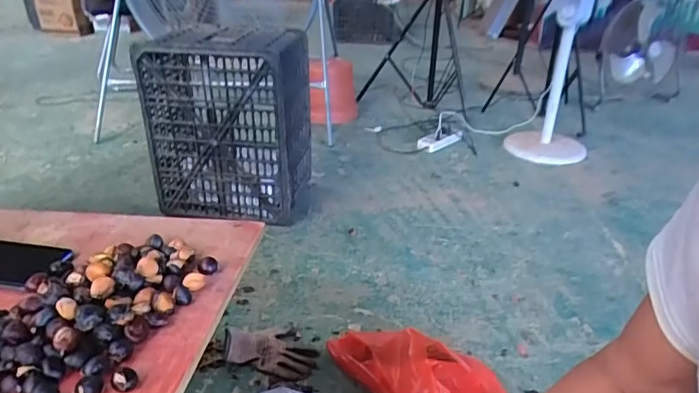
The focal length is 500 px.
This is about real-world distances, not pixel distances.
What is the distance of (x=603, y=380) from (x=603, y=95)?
258.8cm

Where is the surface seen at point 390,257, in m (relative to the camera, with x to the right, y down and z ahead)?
(0.104, 0.157, 1.267)

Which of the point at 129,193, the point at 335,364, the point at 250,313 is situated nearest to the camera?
the point at 335,364

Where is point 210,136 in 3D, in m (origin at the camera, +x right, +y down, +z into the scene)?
(-0.375, -0.163, 1.342)

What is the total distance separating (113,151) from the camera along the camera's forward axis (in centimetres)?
197.1

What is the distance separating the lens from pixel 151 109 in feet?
4.430

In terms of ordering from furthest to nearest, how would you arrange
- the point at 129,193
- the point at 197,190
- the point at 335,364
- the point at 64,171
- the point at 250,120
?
1. the point at 64,171
2. the point at 129,193
3. the point at 197,190
4. the point at 250,120
5. the point at 335,364

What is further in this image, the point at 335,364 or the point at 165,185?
the point at 165,185

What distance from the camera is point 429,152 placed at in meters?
1.965

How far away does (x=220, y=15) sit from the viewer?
2147 millimetres

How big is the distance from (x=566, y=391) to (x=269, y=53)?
1.031 metres

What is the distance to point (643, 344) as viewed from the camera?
1.146 ft

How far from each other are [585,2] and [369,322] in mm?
1538

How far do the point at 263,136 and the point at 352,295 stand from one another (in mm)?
492

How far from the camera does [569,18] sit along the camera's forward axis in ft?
5.883

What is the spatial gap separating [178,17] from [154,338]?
2201 millimetres

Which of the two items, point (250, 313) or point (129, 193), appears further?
point (129, 193)

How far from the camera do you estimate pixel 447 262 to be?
1.309 meters

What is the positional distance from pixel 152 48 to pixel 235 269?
91.5 centimetres

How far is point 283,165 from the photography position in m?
1.394

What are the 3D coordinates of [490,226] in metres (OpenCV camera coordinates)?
(0.412, 0.087, 1.446)

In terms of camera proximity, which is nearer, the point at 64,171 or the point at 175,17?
the point at 64,171

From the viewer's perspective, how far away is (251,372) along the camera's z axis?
947mm
